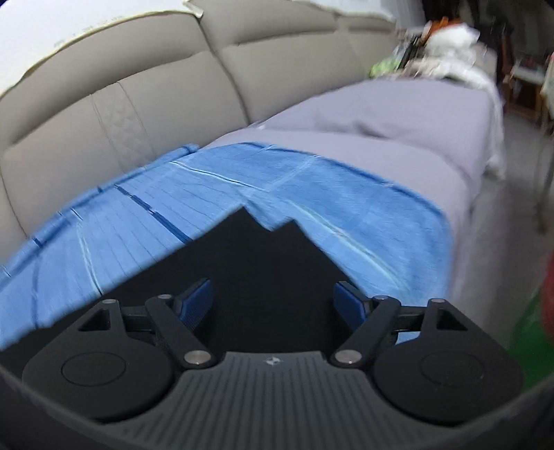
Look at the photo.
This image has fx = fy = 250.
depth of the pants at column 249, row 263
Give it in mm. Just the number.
184
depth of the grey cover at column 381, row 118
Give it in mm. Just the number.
472
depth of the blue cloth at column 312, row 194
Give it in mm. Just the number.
274
